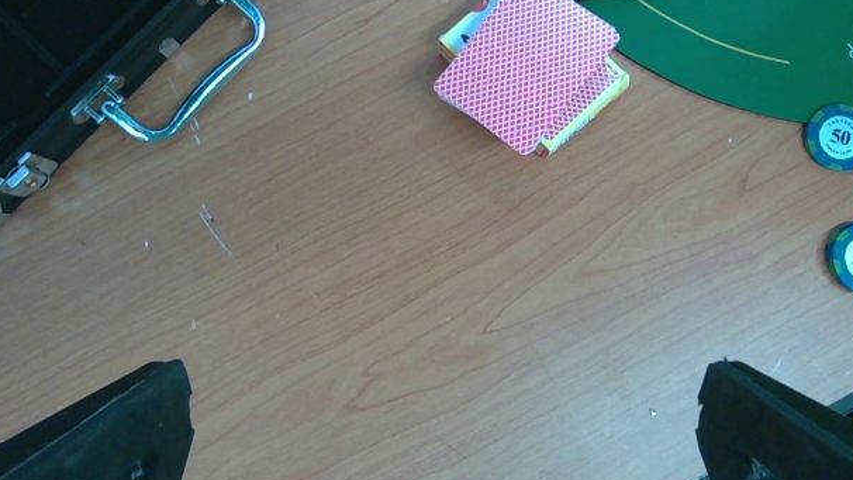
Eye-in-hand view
Along the tool axis, the blue chip at column 838, row 138 sits beyond the tool tip by 23.7 cm.
